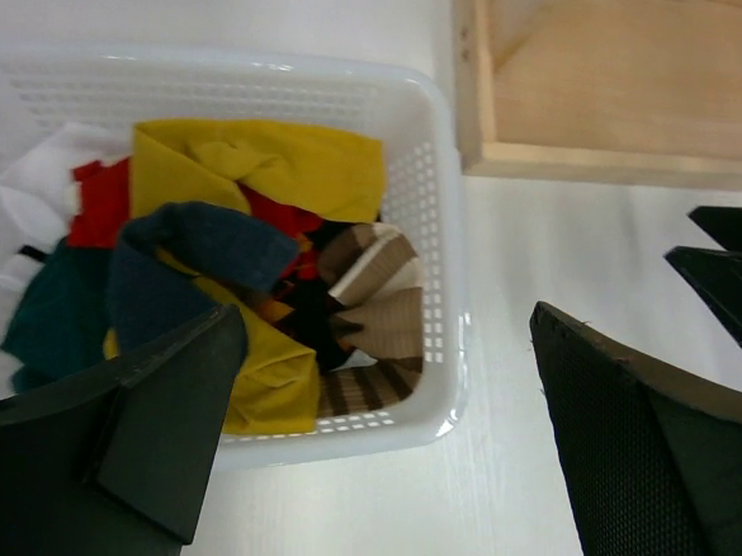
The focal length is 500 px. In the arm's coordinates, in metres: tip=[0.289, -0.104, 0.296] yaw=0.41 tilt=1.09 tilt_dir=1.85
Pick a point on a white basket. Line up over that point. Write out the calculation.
White basket: pixel (26, 92)
Going straight down, the gripper lands at: (307, 339)
Offset right in the image ≈ -0.198 m
Offset up in the image ≈ 0.159 m
Image right, in the arm's axes = (cos(yaw), sin(yaw)) = (cos(0.41), sin(0.41)) = (0.917, 0.399)
Image up, in the arm's axes = (-sin(yaw), cos(yaw)) = (-0.399, 0.917)
Move = offset right × image right + offset up × image up = -0.198 × (0.917, 0.399) + 0.159 × (-0.399, 0.917) = (-0.245, 0.067) m
New position = tip + move = (0.289, -0.104) + (-0.245, 0.067) = (0.044, -0.037) m
Length of the move = √((-0.245)² + 0.067²) = 0.254 m
Lined up to begin with (within 0.02 m)? 0.254 ≥ 0.02, so no
